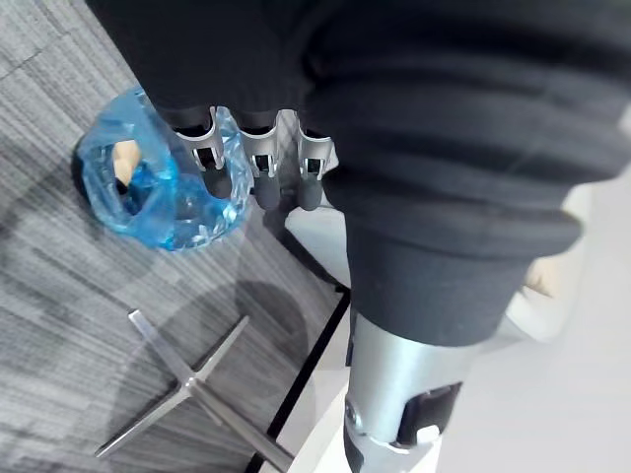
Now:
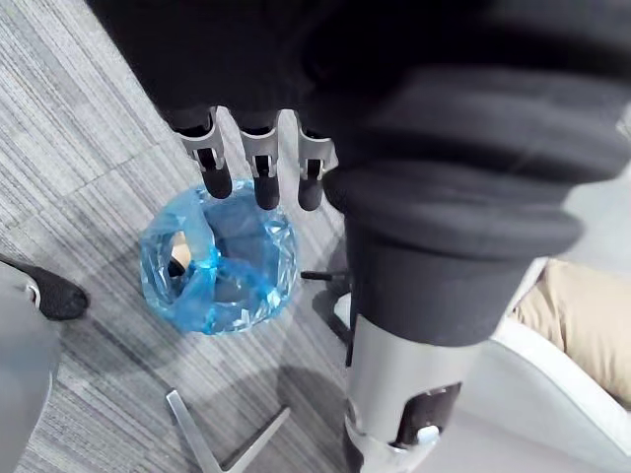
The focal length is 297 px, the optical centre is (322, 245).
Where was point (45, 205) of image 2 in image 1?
out of view
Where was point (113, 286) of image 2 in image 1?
[47, 210]
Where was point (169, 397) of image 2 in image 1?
[131, 317]
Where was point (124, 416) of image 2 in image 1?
[88, 337]
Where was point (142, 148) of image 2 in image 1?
[49, 38]
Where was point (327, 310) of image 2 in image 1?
[278, 226]
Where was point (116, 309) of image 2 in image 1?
[56, 235]
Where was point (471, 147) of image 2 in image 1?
on the gripper
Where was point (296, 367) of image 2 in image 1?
[251, 280]
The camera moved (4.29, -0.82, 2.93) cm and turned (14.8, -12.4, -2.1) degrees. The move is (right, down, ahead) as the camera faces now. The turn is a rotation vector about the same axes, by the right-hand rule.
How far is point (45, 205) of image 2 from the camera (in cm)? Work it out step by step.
Match in image 1: out of view, so can't triangulate
Depth ≈ 47.3 cm
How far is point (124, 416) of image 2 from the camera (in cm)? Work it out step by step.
Match in image 1: (88, 337)
Lens distortion: small
Corrected for the turn = (88, 337) rotated by (-14.8, 12.4, 2.1) degrees = (156, 402)
Disparity in x = 156 − 124 = 32 px
Pixels from centre = 156 − 322 = -166 px
Depth = (focal length × move right − pixels from centre × move ahead) ÷ disparity = (297 × 4.29 − (-166) × 2.93) ÷ 32 = (1274.13 − (-486.38)) ÷ 32 = 1760.51 ÷ 32 = 55.0 cm
